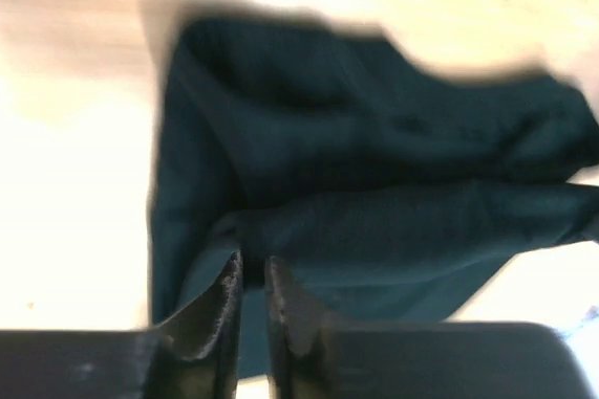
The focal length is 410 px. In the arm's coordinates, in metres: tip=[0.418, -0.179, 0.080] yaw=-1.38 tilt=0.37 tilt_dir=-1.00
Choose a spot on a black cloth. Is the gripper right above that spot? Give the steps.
Black cloth: pixel (396, 182)
Going straight down, the gripper lands at: (214, 173)
Error right in the image: about 0.097 m
Error up in the image: about -0.025 m
Image right, in the arm's axes = (cos(yaw), sin(yaw)) = (cos(-1.38), sin(-1.38)) = (0.190, -0.982)
Image up, in the arm's axes = (-sin(yaw), cos(yaw)) = (0.982, 0.190)
Move = error right * image right + error up * image up = 0.097 * (0.190, -0.982) + (-0.025) * (0.982, 0.190) = (-0.006, -0.100) m
Target = tip + move = (0.418, -0.179) + (-0.006, -0.100) = (0.412, -0.279) m
Distance to move = sqrt((-0.006)^2 + (-0.100)^2) = 0.100 m
Lined up (within 0.02 m)? 0.100 >= 0.02, so no
